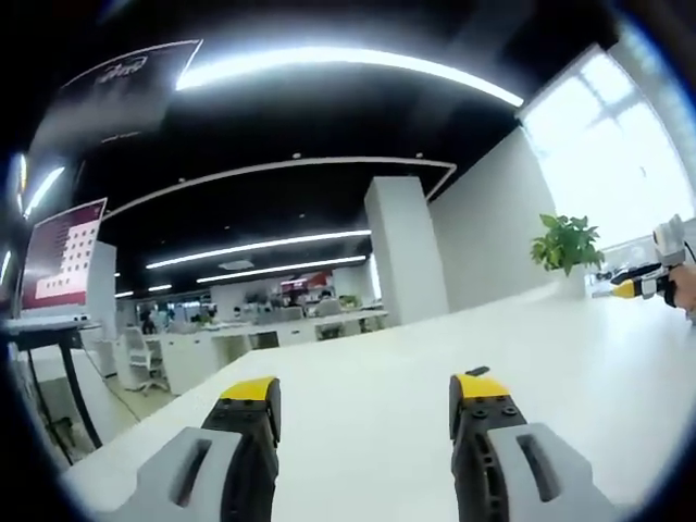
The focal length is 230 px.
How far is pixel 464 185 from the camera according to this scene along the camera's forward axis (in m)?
2.611

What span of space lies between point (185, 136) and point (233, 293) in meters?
3.404

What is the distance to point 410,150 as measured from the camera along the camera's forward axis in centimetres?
228.0

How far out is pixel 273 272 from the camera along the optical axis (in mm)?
4298

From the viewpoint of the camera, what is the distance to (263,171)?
2.221 m

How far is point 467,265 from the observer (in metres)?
2.762

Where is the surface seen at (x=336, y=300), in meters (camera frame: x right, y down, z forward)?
(-0.363, 0.457, 3.718)

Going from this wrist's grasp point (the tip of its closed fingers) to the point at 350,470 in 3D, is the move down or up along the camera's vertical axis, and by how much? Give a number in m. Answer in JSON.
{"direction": "down", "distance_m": 0.133}

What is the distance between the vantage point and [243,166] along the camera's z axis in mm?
2032

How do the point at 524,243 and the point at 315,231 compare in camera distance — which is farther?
the point at 315,231

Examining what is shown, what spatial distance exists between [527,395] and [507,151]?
256.6 centimetres

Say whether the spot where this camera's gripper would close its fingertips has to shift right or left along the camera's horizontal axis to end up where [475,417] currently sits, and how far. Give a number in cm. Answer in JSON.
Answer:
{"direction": "right", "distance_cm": 4.7}

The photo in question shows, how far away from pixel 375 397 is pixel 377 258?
2.605m

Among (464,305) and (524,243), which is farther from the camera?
(464,305)

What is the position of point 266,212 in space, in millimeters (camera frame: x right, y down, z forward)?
(-1311, -852, 3040)

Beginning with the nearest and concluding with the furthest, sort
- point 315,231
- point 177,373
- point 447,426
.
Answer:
point 447,426 < point 177,373 < point 315,231

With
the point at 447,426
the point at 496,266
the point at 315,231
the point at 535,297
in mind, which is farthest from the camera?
the point at 315,231

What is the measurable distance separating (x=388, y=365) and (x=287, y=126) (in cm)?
205.5

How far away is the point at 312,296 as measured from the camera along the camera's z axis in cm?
418.5

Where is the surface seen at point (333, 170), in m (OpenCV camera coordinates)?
(-0.296, -1.177, 2.475)

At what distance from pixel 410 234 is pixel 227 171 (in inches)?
84.93

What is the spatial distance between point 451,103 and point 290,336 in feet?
8.683

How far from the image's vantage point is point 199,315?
373.2 cm

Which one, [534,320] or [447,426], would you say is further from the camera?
[534,320]

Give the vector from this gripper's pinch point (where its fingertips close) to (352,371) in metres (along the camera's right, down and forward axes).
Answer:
(-0.011, 0.174, 0.368)

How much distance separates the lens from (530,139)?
151.8 centimetres

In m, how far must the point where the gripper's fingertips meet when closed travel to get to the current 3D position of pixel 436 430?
0.170
